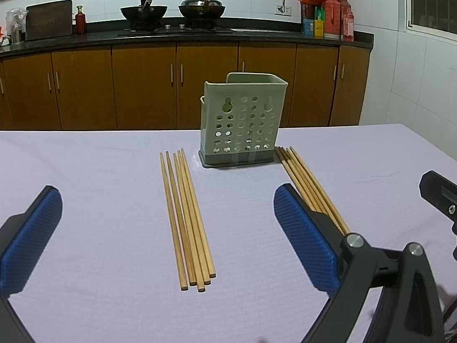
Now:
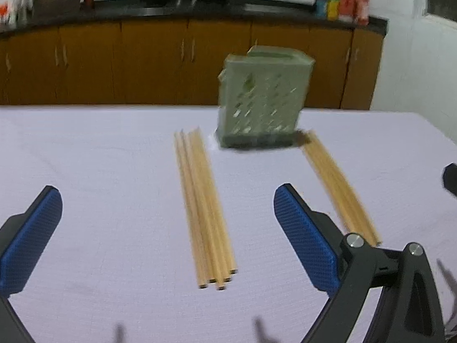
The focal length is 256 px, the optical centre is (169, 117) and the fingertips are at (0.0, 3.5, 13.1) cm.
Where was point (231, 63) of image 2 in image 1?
[211, 86]
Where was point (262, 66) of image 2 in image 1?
[239, 89]
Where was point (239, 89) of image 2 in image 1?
[218, 111]
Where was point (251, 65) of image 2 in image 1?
[229, 87]
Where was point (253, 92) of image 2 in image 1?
[231, 113]
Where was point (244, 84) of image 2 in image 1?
[223, 106]
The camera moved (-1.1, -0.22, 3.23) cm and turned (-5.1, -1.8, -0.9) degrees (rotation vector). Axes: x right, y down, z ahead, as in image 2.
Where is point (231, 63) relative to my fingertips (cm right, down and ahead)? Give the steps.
Same point in image 1: (211, 86)
Lens distortion: too large to triangulate
Depth by eye ≈ 33.3 cm
Right of the camera ≈ 8.4 cm
Down from the camera ≈ -7.3 cm
From the fingertips = (right, down, depth) − fingertips = (8.4, -7.3, 33.3) − (0.0, 3.5, 13.1) = (8.4, -10.8, 20.2) cm
If I closed now, would that point be between the fingertips? no
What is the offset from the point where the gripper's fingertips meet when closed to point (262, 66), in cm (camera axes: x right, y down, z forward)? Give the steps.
Same point in image 1: (239, 89)
Lens distortion: too large to triangulate
Depth by eye ≈ 33.5 cm
Right of the camera ≈ 12.9 cm
Down from the camera ≈ -7.1 cm
From the fingertips = (right, down, depth) − fingertips = (12.9, -7.1, 33.5) − (0.0, 3.5, 13.1) = (12.9, -10.6, 20.4) cm
If I closed now, would that point be between the fingertips? no
